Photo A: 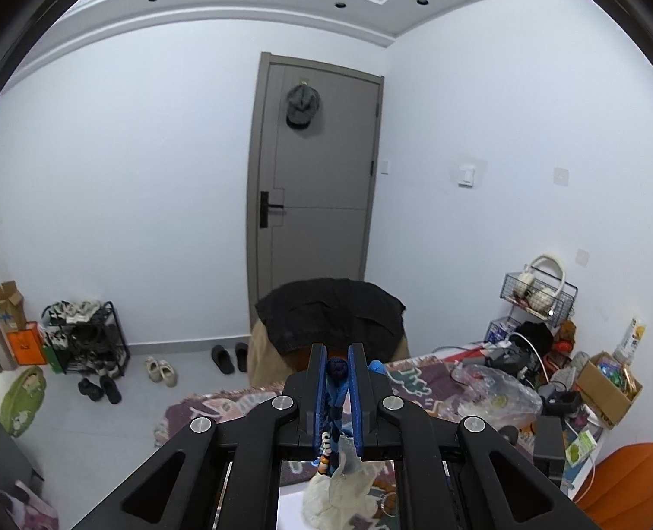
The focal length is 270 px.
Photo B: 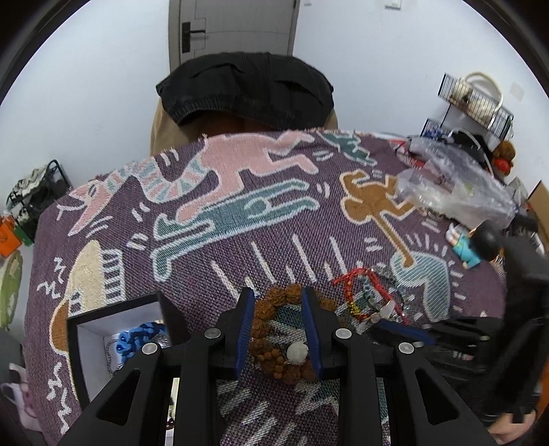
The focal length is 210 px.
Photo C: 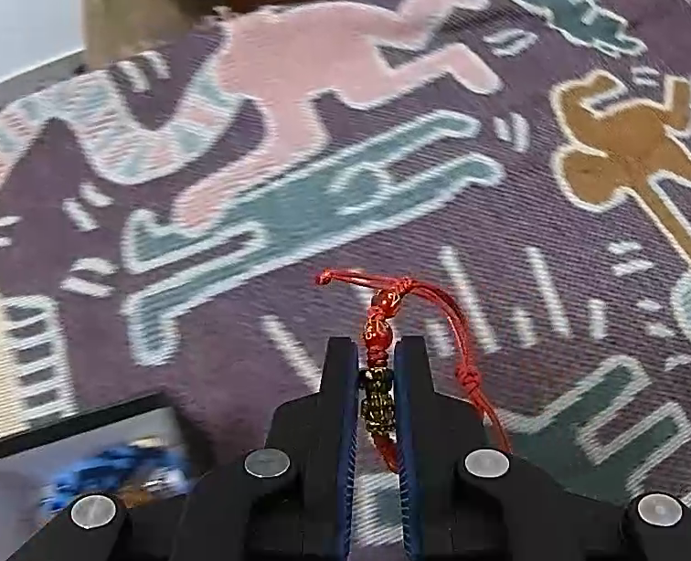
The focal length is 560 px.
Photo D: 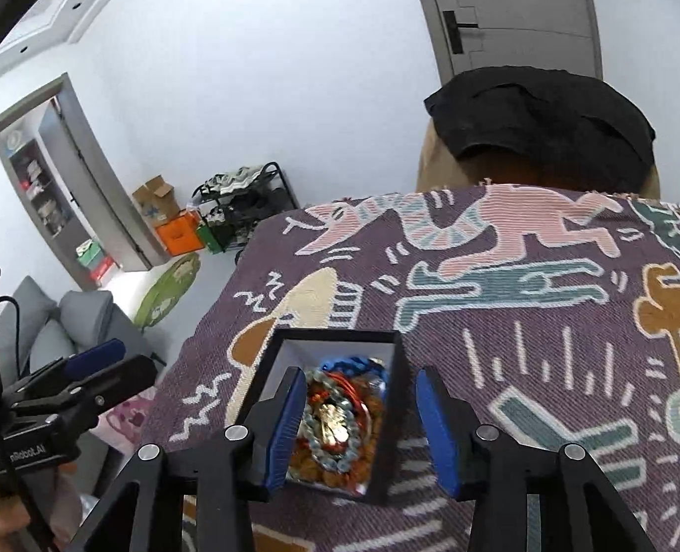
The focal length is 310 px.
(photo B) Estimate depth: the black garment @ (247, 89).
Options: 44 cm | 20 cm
44 cm

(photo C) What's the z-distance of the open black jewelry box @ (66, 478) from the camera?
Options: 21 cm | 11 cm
21 cm

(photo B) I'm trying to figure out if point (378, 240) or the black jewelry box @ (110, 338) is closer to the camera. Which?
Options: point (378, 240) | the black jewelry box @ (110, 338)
the black jewelry box @ (110, 338)

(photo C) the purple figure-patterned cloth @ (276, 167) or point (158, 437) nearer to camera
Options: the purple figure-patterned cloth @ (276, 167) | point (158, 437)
point (158, 437)

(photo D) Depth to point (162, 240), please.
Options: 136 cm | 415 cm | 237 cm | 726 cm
237 cm

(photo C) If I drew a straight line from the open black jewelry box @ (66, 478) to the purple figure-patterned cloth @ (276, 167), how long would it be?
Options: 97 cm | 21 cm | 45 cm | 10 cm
21 cm

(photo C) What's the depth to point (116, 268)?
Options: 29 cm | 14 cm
29 cm

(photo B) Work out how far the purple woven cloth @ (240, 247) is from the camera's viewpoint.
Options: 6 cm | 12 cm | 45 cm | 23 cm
23 cm

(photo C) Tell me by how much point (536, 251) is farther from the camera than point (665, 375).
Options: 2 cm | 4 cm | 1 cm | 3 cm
4 cm

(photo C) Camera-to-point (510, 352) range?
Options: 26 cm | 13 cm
26 cm

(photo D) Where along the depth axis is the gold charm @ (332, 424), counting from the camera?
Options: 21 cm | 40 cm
21 cm

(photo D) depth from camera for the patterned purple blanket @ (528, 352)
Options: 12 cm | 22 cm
22 cm

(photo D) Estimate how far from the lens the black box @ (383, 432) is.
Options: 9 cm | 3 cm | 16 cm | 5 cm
16 cm

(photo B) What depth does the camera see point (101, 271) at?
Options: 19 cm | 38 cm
19 cm

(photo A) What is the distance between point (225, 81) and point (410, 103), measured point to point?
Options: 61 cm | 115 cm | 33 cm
115 cm

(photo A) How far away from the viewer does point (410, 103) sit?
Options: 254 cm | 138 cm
138 cm

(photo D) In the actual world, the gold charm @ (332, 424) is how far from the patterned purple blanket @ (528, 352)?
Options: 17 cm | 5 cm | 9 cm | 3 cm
17 cm

